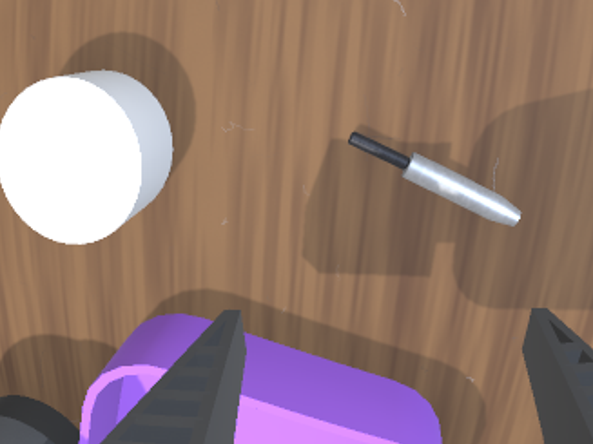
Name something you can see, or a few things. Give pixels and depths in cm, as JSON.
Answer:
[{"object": "cylinder", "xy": [82, 154], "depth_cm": 15.1}, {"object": "plug", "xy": [443, 182], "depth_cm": 15.9}]

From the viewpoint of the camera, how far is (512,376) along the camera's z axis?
183mm

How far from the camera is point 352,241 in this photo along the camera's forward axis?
17.6cm

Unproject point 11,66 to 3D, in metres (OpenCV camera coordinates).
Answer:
(-0.093, -0.051, 0.173)

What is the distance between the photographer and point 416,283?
178 mm

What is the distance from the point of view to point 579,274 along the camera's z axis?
0.556 ft

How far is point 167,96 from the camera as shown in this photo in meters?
0.17

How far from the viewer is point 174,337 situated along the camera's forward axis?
176mm

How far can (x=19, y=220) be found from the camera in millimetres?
189

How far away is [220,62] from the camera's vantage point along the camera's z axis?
165mm

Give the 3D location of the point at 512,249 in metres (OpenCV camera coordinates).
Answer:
(0.065, 0.008, 0.170)
